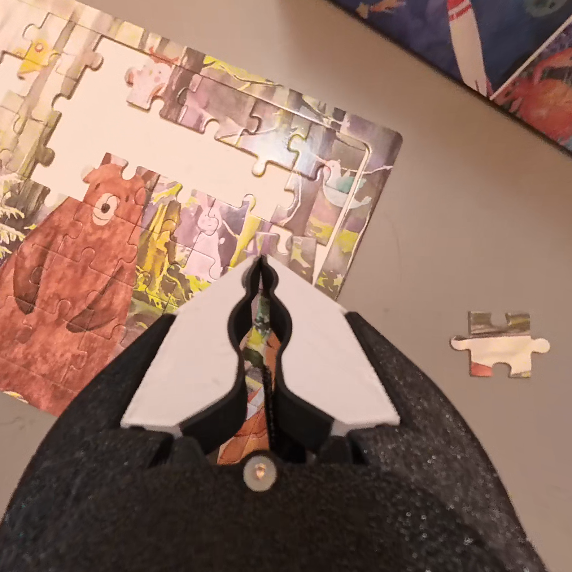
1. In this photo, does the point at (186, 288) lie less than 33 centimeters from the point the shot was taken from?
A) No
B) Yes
B) Yes
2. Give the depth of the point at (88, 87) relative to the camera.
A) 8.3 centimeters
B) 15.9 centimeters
B) 15.9 centimeters
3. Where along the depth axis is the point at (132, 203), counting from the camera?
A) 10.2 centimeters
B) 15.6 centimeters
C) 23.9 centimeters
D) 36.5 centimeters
B) 15.6 centimeters
